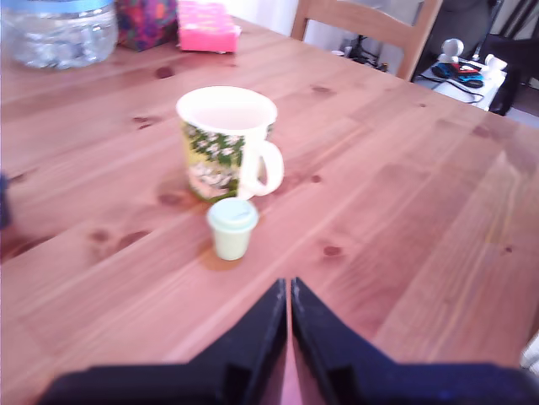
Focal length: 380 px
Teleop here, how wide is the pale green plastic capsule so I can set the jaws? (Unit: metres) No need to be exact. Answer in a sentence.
The width across the pale green plastic capsule works out to 0.03m.
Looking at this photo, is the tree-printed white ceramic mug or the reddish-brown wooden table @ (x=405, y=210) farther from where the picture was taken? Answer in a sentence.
Seen from the camera, of the tree-printed white ceramic mug and the reddish-brown wooden table the further one is the reddish-brown wooden table.
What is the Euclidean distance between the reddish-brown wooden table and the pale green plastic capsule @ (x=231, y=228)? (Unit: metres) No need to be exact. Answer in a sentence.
The reddish-brown wooden table and the pale green plastic capsule are 0.19m apart.
